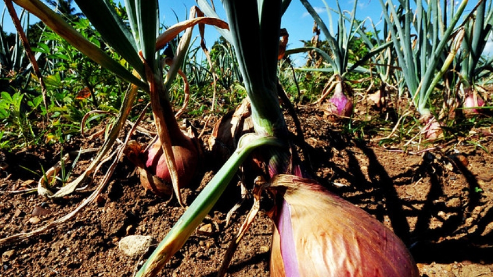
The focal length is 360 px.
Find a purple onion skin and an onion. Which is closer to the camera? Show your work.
Purple onion skin: at (331, 246), depth ≈ 16.7 cm
Onion: at (159, 165), depth ≈ 26.5 cm
Comparison: 16.7 < 26.5
Answer: purple onion skin
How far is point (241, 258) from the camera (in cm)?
23.4
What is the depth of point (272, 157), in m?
0.20
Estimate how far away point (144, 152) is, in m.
0.28
